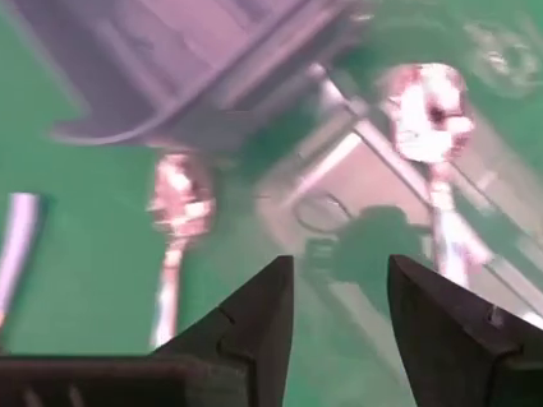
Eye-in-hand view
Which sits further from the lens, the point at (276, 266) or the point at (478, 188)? The farther one is the point at (478, 188).
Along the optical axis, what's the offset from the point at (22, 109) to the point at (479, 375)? Around -26.1 cm, I think.
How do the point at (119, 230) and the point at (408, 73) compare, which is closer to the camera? Going with the point at (408, 73).
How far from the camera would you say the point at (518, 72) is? I'd estimate 23.1 cm.
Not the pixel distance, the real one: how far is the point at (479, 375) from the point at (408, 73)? About 21.2 cm, straight-line.
